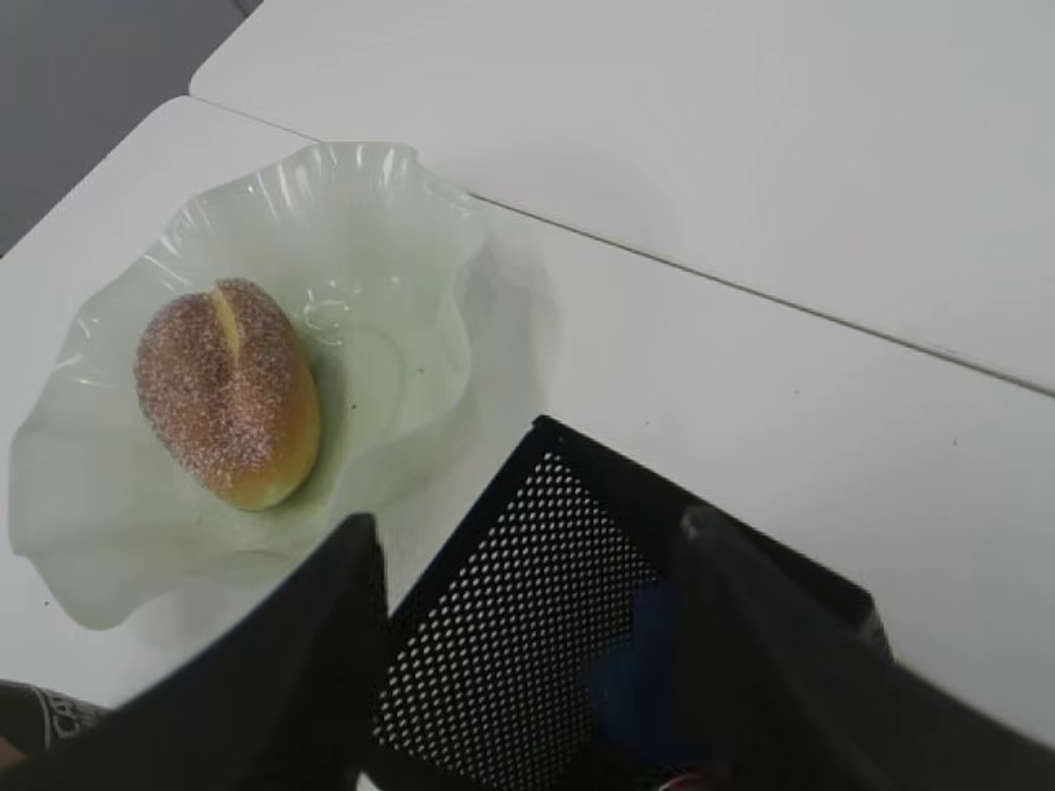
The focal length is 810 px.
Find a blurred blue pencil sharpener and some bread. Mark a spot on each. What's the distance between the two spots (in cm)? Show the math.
Blurred blue pencil sharpener: pixel (651, 661), depth ~ 20.8 cm
Bread: pixel (228, 391), depth ~ 30.5 cm
Gap in the image plane ~ 15.9 cm
Depth gap = 30.5 - 20.8 = 9.7 cm
Straight-line distance = sqrt(gap in the image plane**2 + depth gap**2) = sqrt(15.9**2 + 9.7**2) = 18.6 cm
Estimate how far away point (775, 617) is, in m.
0.087
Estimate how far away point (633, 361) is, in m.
0.303
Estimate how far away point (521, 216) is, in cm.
37.8
